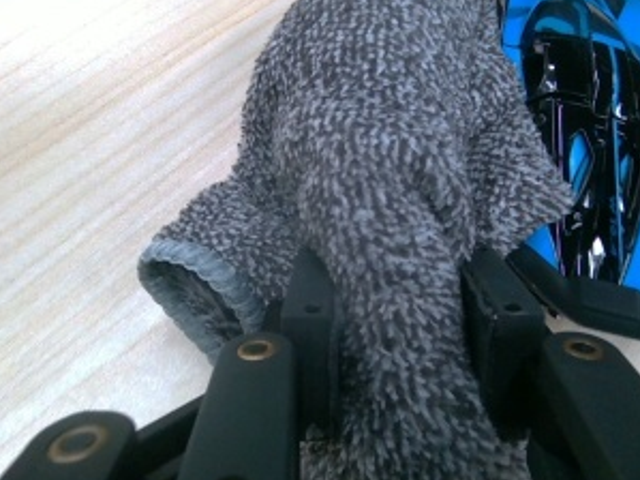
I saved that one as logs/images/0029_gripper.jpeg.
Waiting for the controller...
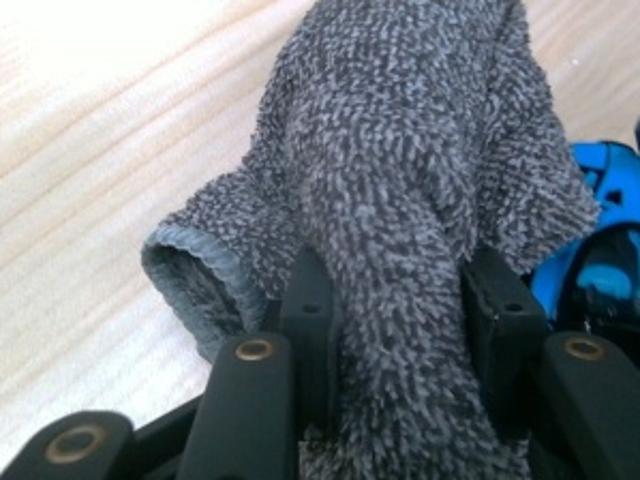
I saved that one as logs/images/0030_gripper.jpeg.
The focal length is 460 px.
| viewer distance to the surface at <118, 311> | 12 cm. |
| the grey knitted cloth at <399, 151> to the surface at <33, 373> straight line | 10 cm. |
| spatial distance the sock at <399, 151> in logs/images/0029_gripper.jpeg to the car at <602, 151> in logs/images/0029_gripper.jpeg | 8 cm. |
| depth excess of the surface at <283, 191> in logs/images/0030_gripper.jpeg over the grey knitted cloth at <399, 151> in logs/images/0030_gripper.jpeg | 2 cm. |
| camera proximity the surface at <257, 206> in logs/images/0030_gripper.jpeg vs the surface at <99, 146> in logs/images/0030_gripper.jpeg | The surface at <257, 206> in logs/images/0030_gripper.jpeg. |
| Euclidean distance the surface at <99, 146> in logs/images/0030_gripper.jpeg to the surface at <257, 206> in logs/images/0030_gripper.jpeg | 7 cm. |
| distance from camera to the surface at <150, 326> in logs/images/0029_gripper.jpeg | 13 cm. |
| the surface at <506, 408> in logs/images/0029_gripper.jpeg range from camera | 7 cm. |
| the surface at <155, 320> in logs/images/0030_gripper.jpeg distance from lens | 12 cm. |
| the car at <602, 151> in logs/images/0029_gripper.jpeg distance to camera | 12 cm. |
